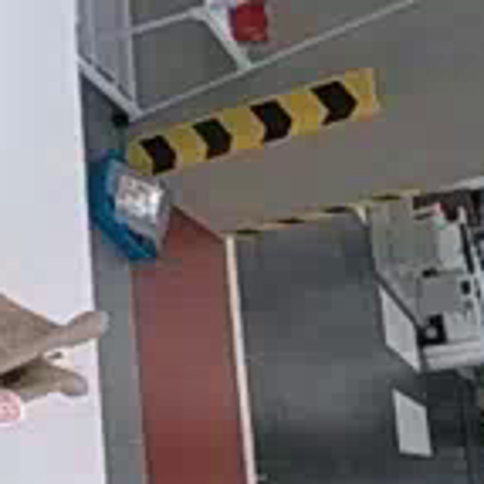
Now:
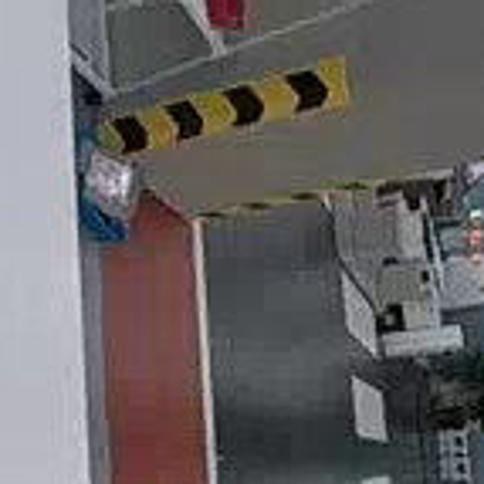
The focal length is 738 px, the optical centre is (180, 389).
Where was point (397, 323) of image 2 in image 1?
[439, 335]
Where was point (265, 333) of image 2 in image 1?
[302, 349]
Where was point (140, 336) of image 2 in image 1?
[175, 355]
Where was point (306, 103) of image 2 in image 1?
[334, 116]
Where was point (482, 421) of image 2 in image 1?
out of view
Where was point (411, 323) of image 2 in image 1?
[453, 335]
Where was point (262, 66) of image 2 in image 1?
[287, 79]
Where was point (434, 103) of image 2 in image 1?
[465, 108]
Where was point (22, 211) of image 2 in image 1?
[26, 218]
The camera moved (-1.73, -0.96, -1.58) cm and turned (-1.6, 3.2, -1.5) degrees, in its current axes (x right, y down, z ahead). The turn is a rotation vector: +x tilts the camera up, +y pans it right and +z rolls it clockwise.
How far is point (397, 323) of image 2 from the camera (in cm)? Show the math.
Match in image 1: (439, 335)
Lens distortion: small
With the camera's turn undone = (439, 335) rotated by (1.6, -3.2, 1.5) degrees = (396, 322)
Shift in x = 396 - 397 = -1 px, too small to triangulate
Estimated depth ≈ 898.9 cm
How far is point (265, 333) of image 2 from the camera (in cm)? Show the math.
Match in image 1: (302, 349)
Lens distortion: small
With the camera's turn undone = (302, 349) rotated by (1.6, -3.2, 1.5) degrees = (261, 331)
Shift in x = 261 - 265 = -4 px, too small to triangulate
Estimated depth ≈ 422.8 cm
